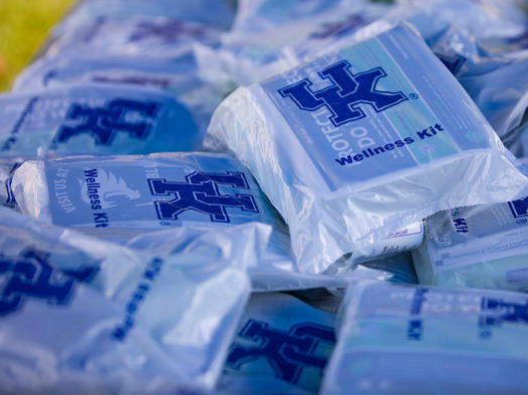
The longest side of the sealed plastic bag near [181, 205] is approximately 9 inches.
